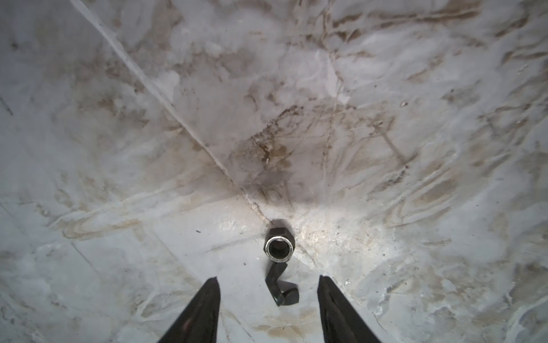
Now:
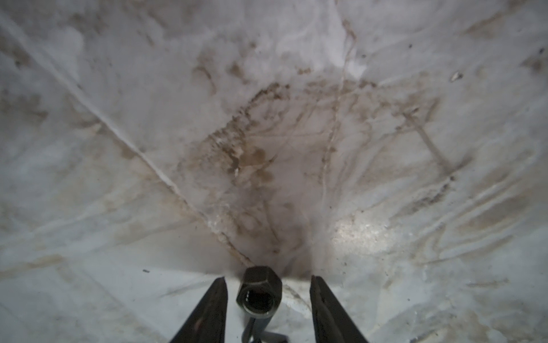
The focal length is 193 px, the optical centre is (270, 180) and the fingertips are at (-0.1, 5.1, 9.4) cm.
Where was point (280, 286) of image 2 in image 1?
[293, 241]
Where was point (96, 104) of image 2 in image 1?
[181, 115]
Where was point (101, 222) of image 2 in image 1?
[171, 195]
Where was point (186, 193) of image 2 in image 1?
[232, 174]
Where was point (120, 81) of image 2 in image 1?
[198, 102]
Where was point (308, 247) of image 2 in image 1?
[313, 213]
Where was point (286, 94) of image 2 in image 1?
[301, 112]
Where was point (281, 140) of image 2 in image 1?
[297, 140]
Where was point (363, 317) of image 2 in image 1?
[352, 268]
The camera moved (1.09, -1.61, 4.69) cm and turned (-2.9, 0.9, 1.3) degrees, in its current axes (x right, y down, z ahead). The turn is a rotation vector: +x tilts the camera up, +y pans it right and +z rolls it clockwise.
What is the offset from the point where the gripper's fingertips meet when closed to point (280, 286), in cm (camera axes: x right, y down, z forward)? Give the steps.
In image 1: (293, 241)
Lens distortion: small
Corrected for the turn = (293, 241) rotated by (2.9, -0.9, -1.3) degrees = (291, 230)
Parallax in y = 230 − 286 = -56 px
Pixels from centre = 230 − 180 = 50 px
Depth = (focal length × move down − pixels from centre × move ahead) ÷ parallax = (193 × (-1.61) − 50 × 4.69) ÷ (-56) = (-310.73 − 234.5) ÷ (-56) = -545.23 ÷ (-56) = 9.7 cm
Right of the camera ≈ 0.5 cm
Down from the camera ≈ 5.0 cm
Offset = (right, down, depth) − fingertips = (0.5, 5.0, 9.7) − (-0.1, 5.1, 9.4) = (0.6, -0.1, 0.3) cm
Is that point where the fingertips would close? yes
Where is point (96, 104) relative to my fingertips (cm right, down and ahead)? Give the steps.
In image 1: (181, 115)
Lens distortion: small
Corrected for the turn = (181, 115) rotated by (2.9, -0.9, -1.3) degrees = (174, 106)
Parallax in x = 174 − 96 = 78 px
Pixels from centre = 174 − 270 = -96 px
Depth = (focal length × move right − pixels from centre × move ahead) ÷ parallax = (193 × 1.09 − (-96) × 4.69) ÷ 78 = (210.37 − (-450.24)) ÷ 78 = 660.61 ÷ 78 = 8.5 cm
Right of the camera ≈ -7.7 cm
Down from the camera ≈ -3.1 cm
Offset = (right, down, depth) − fingertips = (-7.7, -3.1, 8.5) − (-0.1, 5.1, 9.4) = (-7.6, -8.2, -0.9) cm
Is that point where the fingertips would close? no
